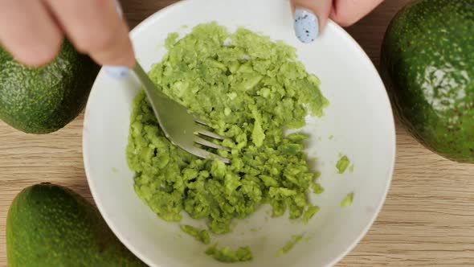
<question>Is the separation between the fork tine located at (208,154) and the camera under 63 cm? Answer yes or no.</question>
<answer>Yes</answer>
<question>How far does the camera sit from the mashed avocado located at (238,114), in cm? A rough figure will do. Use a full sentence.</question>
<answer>The mashed avocado located at (238,114) has a depth from the camera of 42 cm.</answer>
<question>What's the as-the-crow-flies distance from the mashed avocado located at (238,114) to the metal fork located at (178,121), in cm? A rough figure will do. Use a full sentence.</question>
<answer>The distance from the mashed avocado located at (238,114) to the metal fork located at (178,121) is 3 cm.</answer>
